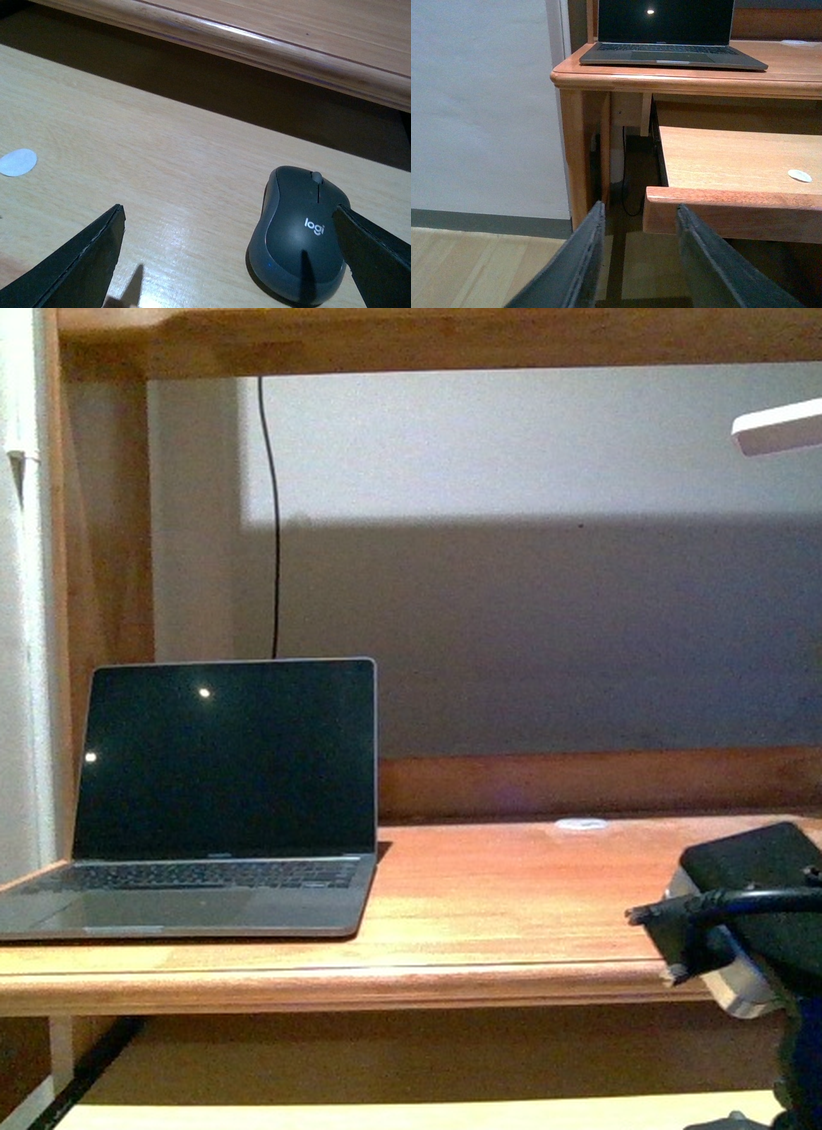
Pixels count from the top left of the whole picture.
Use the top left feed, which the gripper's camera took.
Which way is the mouse at 301,234 from the fingertips, left or right, and how far? Right by 0.05 m.
how much further does the gripper need to advance to be level with the mouse at 301,234 0.03 m.
I'd like to know the vertical offset, gripper frame, from my fingers' line to the mouse at 301,234. Down by 0.04 m.
